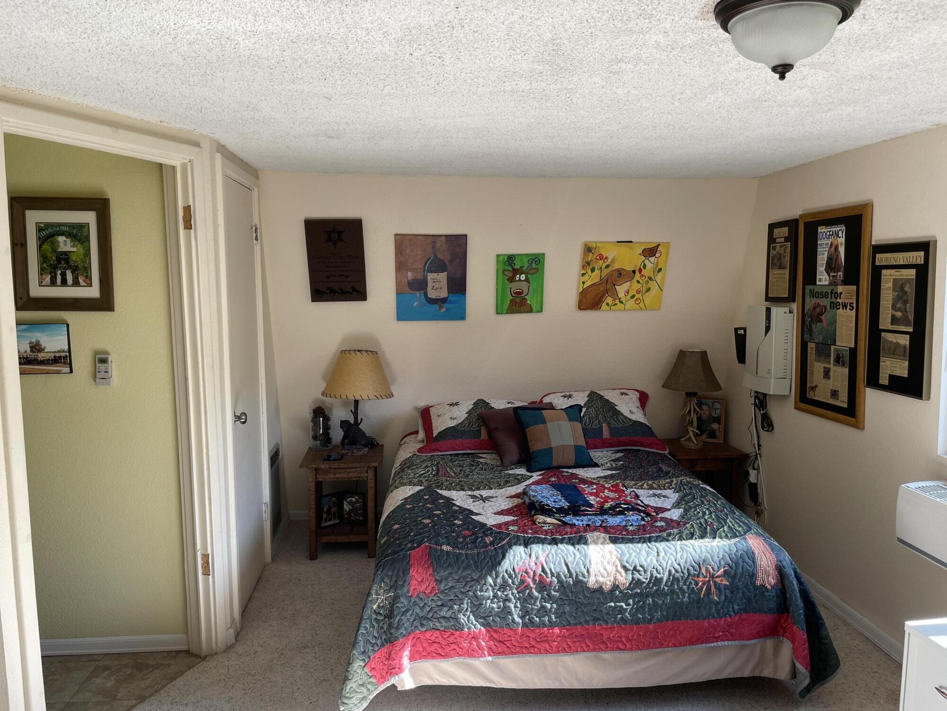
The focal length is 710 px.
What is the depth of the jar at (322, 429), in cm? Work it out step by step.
Edge pixels: (318, 405), (321, 448)
True size ≈ 25.6 cm
Size in pixels = √((321 - 318)² + (448 - 405)²) = 43 px
Distance from the camera = focal length × true size / size in pixels = 710 × 25.6 / 43 = 422.7 cm
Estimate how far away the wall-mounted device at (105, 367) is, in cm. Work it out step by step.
Edge pixels: (103, 353), (104, 385)
True size ≈ 12.9 cm
Size in pixels = √((104 - 103)² + (385 - 353)²) = 32 px
Distance from the camera = focal length × true size / size in pixels = 710 × 12.9 / 32 = 286.2 cm
